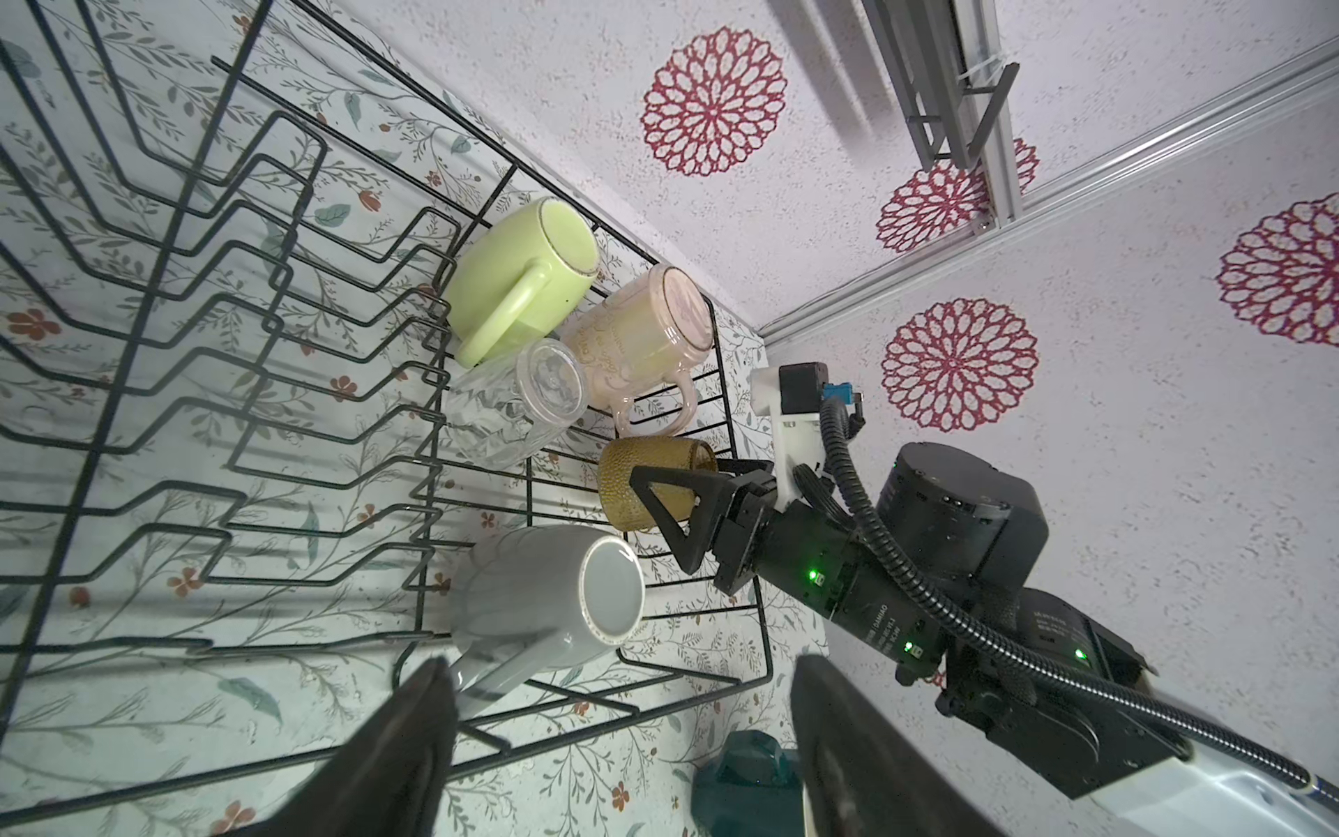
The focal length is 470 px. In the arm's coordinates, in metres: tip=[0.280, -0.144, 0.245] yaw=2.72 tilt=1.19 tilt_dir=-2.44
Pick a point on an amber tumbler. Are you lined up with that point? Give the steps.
Amber tumbler: at (662, 451)
Where the gripper would land if lowered vertically: (293, 692)
Gap right in the picture ≈ 0.178 m
Gap up in the picture ≈ 0.156 m
Picture right, in the arm's axes = (cos(yaw), sin(yaw)) = (cos(2.72), sin(2.72)) = (-0.912, 0.409)
Picture up, in the arm's axes = (-sin(yaw), cos(yaw)) = (-0.409, -0.912)
Move = gap right × picture right + gap up × picture up = 0.178 × (-0.912, 0.409) + 0.156 × (-0.409, -0.912) = (-0.226, -0.069) m
New position = tip + move = (0.280, -0.144) + (-0.226, -0.069) = (0.054, -0.213) m
Distance to move = √((-0.226)² + (-0.069)²) = 0.236 m
Lined up (within 0.02 m)? 0.236 ≥ 0.02, so no
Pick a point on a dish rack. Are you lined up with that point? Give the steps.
Dish rack: at (188, 413)
Where the gripper would land if lowered vertically: (293, 692)
Gap right in the picture ≈ -0.084 m
Gap up in the picture ≈ 0.116 m
Picture right, in the arm's axes = (cos(yaw), sin(yaw)) = (cos(2.72), sin(2.72)) = (-0.912, 0.409)
Picture up, in the arm's axes = (-sin(yaw), cos(yaw)) = (-0.409, -0.912)
Move = gap right × picture right + gap up × picture up = -0.084 × (-0.912, 0.409) + 0.116 × (-0.409, -0.912) = (0.029, -0.140) m
New position = tip + move = (0.280, -0.144) + (0.029, -0.140) = (0.309, -0.284) m
Distance to move = √(0.029² + (-0.140)²) = 0.143 m
Lined up (within 0.02 m)? 0.143 ≥ 0.02, so no
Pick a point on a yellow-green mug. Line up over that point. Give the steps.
Yellow-green mug: at (523, 277)
Where the gripper would land if lowered vertically: (293, 692)
Gap right in the picture ≈ 0.030 m
Gap up in the picture ≈ 0.215 m
Picture right, in the arm's axes = (cos(yaw), sin(yaw)) = (cos(2.72), sin(2.72)) = (-0.912, 0.409)
Picture up, in the arm's axes = (-sin(yaw), cos(yaw)) = (-0.409, -0.912)
Move = gap right × picture right + gap up × picture up = 0.030 × (-0.912, 0.409) + 0.215 × (-0.409, -0.912) = (-0.115, -0.184) m
New position = tip + move = (0.280, -0.144) + (-0.115, -0.184) = (0.165, -0.328) m
Distance to move = √((-0.115)² + (-0.184)²) = 0.217 m
Lined up already (within 0.02 m)? 0.217 ≥ 0.02, so no
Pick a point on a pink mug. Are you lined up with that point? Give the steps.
Pink mug: at (639, 341)
Where the gripper would land if lowered vertically: (293, 692)
Gap right in the picture ≈ 0.137 m
Gap up in the picture ≈ 0.228 m
Picture right, in the arm's axes = (cos(yaw), sin(yaw)) = (cos(2.72), sin(2.72)) = (-0.912, 0.409)
Picture up, in the arm's axes = (-sin(yaw), cos(yaw)) = (-0.409, -0.912)
Move = gap right × picture right + gap up × picture up = 0.137 × (-0.912, 0.409) + 0.228 × (-0.409, -0.912) = (-0.218, -0.152) m
New position = tip + move = (0.280, -0.144) + (-0.218, -0.152) = (0.062, -0.296) m
Distance to move = √((-0.218)² + (-0.152)²) = 0.266 m
Lined up (within 0.02 m)? 0.266 ≥ 0.02, so no
